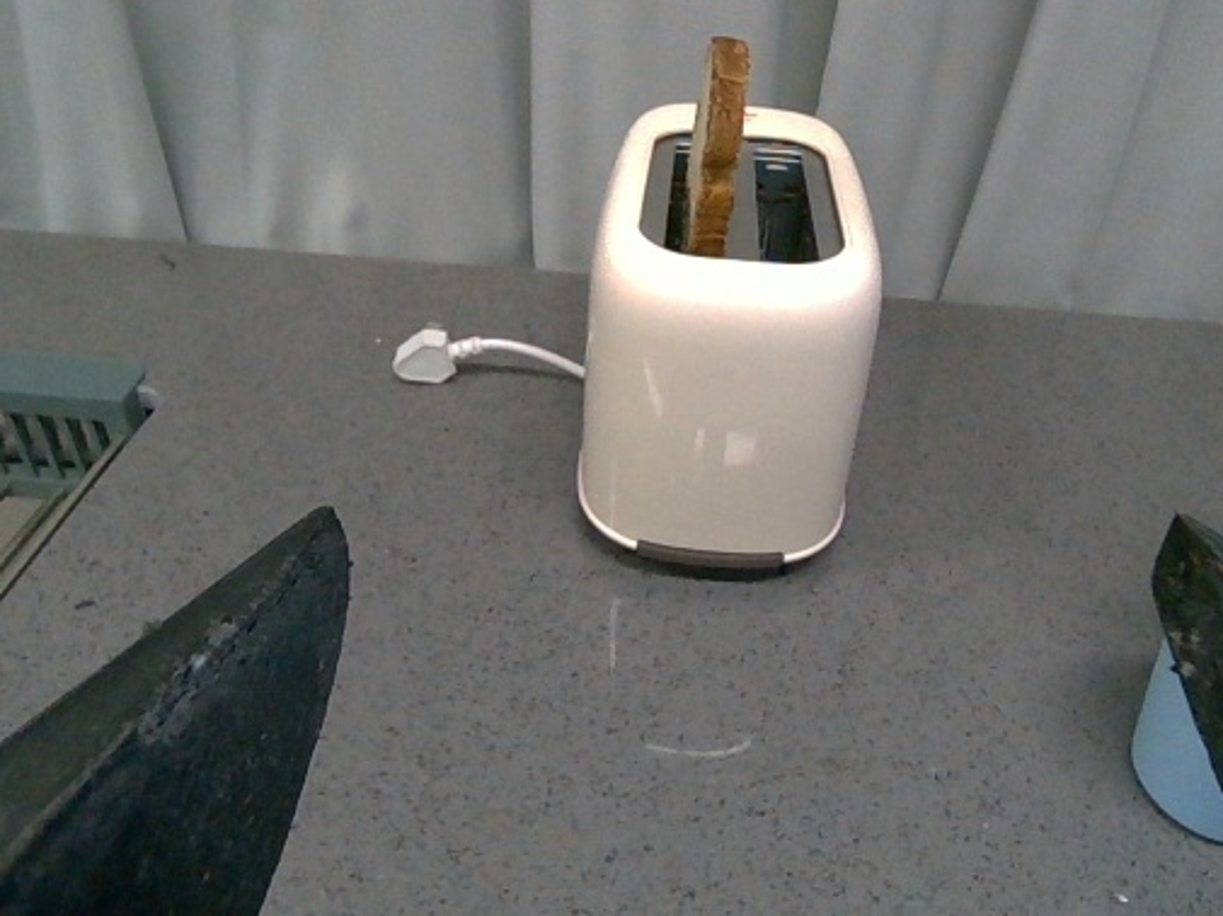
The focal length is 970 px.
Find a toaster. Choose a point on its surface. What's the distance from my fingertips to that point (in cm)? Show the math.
Where the fingertips would meet: pixel (753, 543), depth: about 10.2 cm
Toaster: pixel (732, 355), depth: about 40.5 cm
Forward = object depth - fingertip depth = 40.5 - 10.2 = 30.3 cm
Right of the fingertips: about 2.2 cm
Down from the fingertips: about -2.4 cm
Total distance = sqrt(forward^2 + right^2 + down^2) = sqrt(30.3^2 + 2.2^2 + (-2.4)^2) = 30.5 cm
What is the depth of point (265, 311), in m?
0.67
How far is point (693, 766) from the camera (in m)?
0.39
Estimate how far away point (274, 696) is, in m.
0.08
